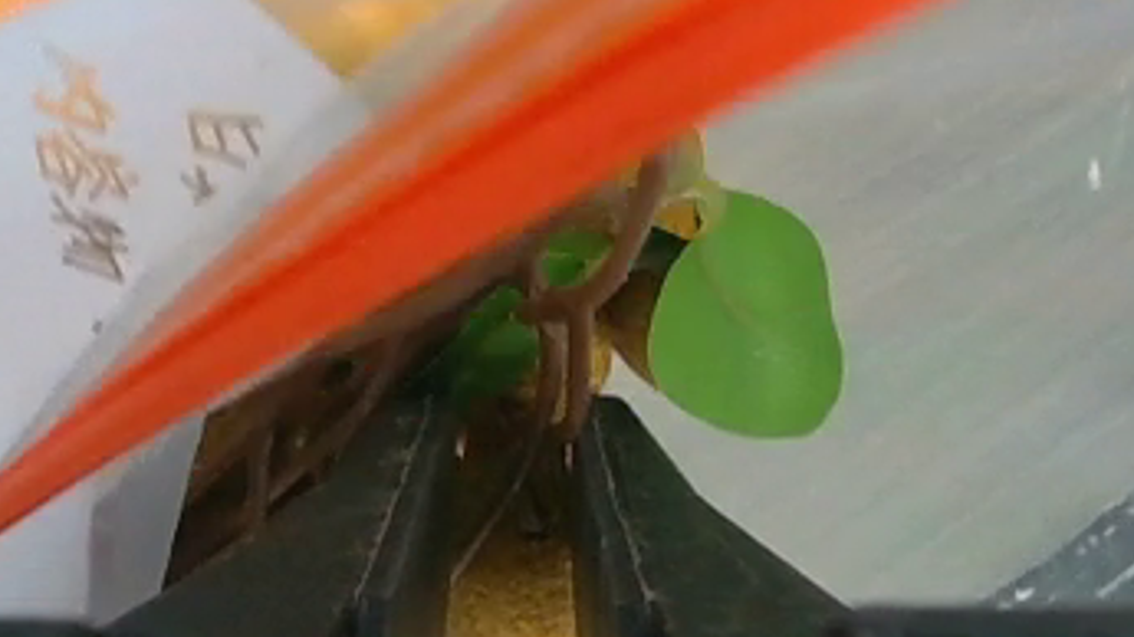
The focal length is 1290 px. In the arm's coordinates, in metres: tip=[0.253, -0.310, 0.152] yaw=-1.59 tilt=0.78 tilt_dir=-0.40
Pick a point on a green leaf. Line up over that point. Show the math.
Green leaf: at (744, 356)
Spot straight below the gripper: (504, 410)
Error right in the image ~ 0.024 m
Error up in the image ~ 0.007 m
Image right, in the arm's axes = (cos(yaw), sin(yaw)) = (cos(-1.59), sin(-1.59)) = (-0.019, -1.000)
Image up, in the arm's axes = (-sin(yaw), cos(yaw)) = (1.000, -0.019)
Move = error right * image right + error up * image up = 0.024 * (-0.019, -1.000) + 0.007 * (1.000, -0.019) = (0.007, -0.024) m
Goal = tip + move = (0.253, -0.310) + (0.007, -0.024) = (0.260, -0.334) m
Length of the move = sqrt(0.007**2 + (-0.024)**2) = 0.025 m
Lined up before the move (within 0.02 m)? 0.025 >= 0.02, so no
